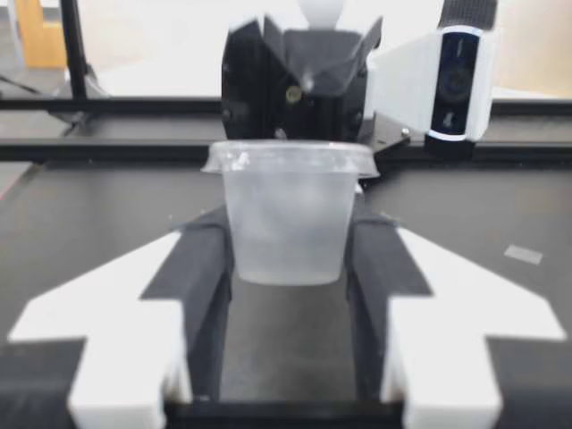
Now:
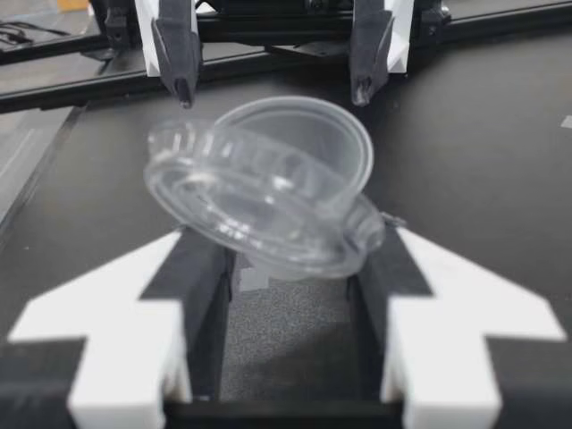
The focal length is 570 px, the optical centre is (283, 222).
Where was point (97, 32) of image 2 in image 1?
[70, 96]
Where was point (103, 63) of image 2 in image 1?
[69, 125]
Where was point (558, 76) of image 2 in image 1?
[502, 207]
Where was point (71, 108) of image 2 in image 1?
[29, 164]
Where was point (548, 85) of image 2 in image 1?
[493, 214]
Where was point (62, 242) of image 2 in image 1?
[0, 299]
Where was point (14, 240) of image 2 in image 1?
out of view
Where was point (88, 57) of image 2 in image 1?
[54, 117]
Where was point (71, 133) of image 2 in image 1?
[26, 188]
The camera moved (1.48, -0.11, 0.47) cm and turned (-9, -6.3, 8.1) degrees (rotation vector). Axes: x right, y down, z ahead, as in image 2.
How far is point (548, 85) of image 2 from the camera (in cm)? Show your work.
Match in image 1: (493, 214)
Lens distortion: small
Without the rotation = (493, 214) rotated by (9, 6.3, -8.1) degrees = (562, 85)
Parallax in x = 562 - 548 = 14 px
Pixels from centre = 562 - 283 = 279 px
Depth = (focal length · move right - pixels from centre · move ahead) / parallax = (570 · 1.48 - 279 · 0.47) / 14 = (843.6 - 131.13) / 14 = 712.47 / 14 = 50.9 cm
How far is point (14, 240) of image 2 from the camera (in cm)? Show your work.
Match in image 1: out of view, so can't triangulate
Depth by eye ≈ 45.1 cm
